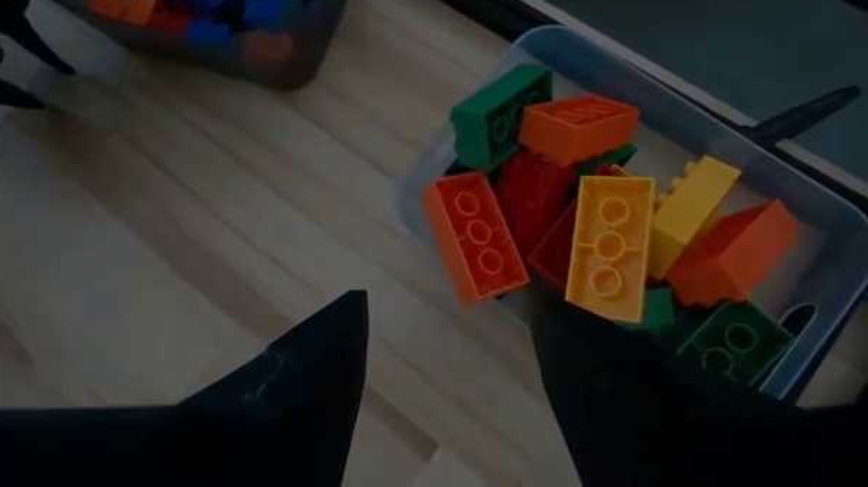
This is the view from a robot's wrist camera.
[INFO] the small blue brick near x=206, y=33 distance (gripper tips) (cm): 30
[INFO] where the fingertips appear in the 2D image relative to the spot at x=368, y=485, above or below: above
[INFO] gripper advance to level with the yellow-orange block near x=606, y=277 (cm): 9
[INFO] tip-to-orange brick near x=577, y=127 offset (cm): 7 to the right / 2 up / 12 forward
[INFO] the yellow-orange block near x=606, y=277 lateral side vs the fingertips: right
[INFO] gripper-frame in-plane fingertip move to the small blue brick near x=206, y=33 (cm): 15 to the left / 7 up
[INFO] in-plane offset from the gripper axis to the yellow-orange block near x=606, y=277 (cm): 8 to the right / 4 down
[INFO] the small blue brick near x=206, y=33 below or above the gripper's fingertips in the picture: above
